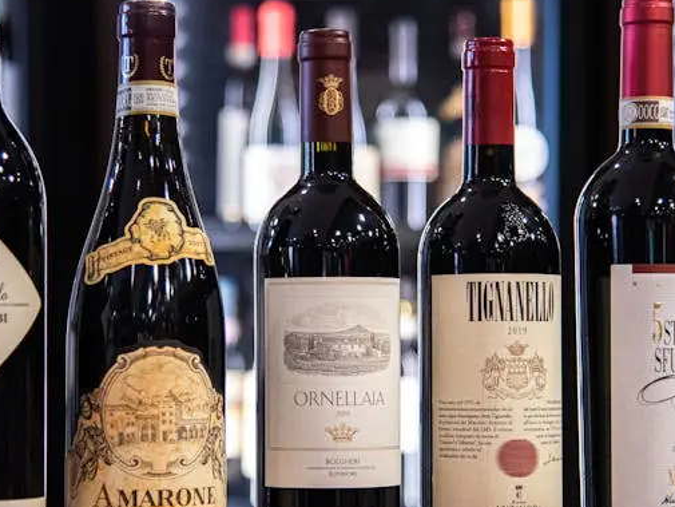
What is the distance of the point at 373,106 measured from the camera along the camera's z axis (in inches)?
92.2

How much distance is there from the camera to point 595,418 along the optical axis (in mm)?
868

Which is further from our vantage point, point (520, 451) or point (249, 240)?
point (249, 240)

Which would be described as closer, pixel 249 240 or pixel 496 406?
pixel 496 406

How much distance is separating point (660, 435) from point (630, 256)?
100 mm

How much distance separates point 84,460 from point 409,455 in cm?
142

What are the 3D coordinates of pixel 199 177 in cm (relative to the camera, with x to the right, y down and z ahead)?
(-20, -11, 226)

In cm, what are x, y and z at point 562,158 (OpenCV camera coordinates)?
(28, -12, 191)

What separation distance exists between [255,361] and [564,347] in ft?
4.38

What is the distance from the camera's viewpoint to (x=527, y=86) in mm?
2264

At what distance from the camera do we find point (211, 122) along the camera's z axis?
7.51 ft

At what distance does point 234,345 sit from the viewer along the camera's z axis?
2353 mm

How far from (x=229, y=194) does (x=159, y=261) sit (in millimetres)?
1417

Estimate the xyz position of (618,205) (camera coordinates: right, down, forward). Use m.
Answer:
(0.16, -0.03, 0.86)

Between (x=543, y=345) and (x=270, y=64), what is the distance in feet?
5.05

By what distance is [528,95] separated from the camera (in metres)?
2.27

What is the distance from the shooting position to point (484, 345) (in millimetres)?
825

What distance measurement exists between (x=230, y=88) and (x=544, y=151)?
0.49m

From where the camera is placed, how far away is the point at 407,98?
2332 millimetres

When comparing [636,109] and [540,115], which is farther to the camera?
[540,115]

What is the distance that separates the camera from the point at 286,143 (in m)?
2.27
